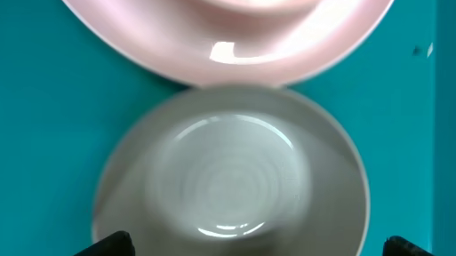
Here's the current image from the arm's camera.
On a centred gripper, which side is a bumper pad against the teal tray seen at (64, 94) least needed, left or right?

Right.

Seen through the front of a slide of this image, which side holds the teal tray seen at (64, 94), left or right?

Left.

